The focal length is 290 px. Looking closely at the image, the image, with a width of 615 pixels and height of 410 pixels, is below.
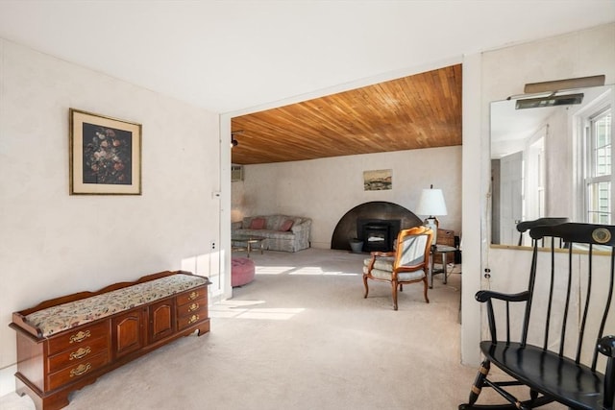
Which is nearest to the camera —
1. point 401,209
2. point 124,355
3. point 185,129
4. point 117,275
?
point 124,355

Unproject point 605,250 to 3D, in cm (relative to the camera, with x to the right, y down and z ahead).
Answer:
(184, 28, 177)

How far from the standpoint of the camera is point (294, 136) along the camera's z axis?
5031 mm

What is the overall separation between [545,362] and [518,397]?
566mm

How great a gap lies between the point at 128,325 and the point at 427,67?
10.1 ft

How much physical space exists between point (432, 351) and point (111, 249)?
286 cm

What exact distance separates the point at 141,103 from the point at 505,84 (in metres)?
3.07

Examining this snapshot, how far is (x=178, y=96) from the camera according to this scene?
2.99 metres

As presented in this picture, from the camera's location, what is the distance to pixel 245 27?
71.8 inches

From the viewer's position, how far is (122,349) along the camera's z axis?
2.09m

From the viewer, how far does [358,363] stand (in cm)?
219

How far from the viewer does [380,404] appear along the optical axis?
1740mm

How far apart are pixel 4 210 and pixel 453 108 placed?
14.5 feet

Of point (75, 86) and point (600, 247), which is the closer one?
point (600, 247)

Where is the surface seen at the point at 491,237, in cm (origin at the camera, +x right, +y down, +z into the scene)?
(133, 24, 207)

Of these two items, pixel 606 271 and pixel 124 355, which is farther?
pixel 124 355

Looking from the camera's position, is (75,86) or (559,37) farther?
(75,86)

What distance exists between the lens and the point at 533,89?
1927 mm

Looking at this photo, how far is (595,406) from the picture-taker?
1104 millimetres

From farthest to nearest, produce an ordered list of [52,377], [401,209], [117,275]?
[401,209] > [117,275] > [52,377]

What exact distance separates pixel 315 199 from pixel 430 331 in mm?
5374

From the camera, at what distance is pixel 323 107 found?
137 inches

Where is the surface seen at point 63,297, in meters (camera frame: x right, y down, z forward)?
(-1.84, 0.70, 2.16)
